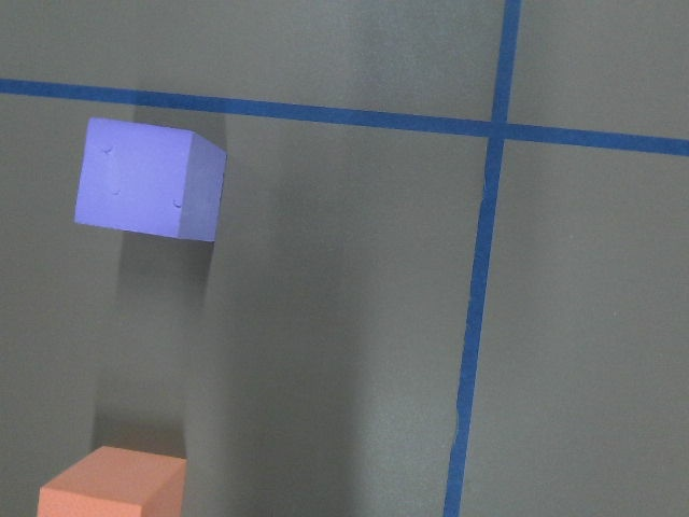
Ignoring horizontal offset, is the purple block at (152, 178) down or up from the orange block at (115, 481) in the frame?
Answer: up
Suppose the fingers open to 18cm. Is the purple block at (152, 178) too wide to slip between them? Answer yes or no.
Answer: no
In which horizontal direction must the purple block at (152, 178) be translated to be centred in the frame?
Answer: right
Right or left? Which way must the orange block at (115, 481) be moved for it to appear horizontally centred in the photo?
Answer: right
